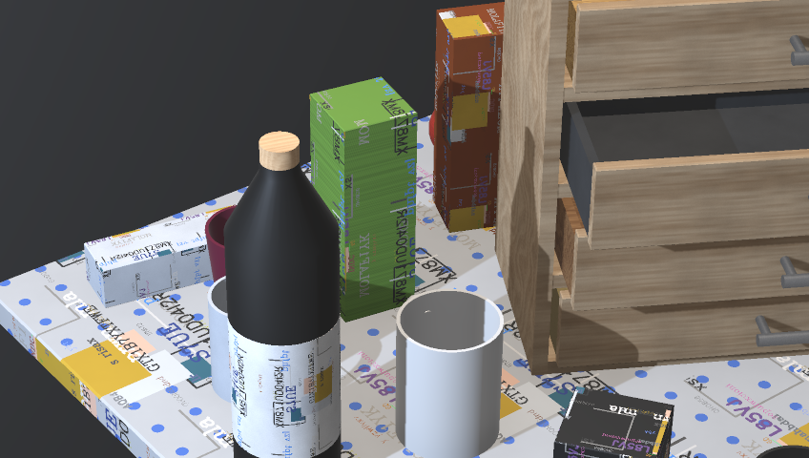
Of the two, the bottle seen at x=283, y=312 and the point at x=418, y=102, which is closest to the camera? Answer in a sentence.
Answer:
Of the bottle seen at x=283, y=312 and the point at x=418, y=102, the one in front from the camera's view is the bottle seen at x=283, y=312.
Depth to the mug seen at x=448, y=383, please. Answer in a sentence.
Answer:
The mug seen at x=448, y=383 lies at roughly 1.75 m from the camera.
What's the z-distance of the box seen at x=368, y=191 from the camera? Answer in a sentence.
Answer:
The box seen at x=368, y=191 appears at a camera distance of 1.89 m.
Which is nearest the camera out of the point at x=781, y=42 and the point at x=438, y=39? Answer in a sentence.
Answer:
Of the point at x=438, y=39 and the point at x=781, y=42, the one nearer the lens is the point at x=781, y=42.
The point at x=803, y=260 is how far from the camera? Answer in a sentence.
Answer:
The estimated depth of the point at x=803, y=260 from the camera is 1.80 m.
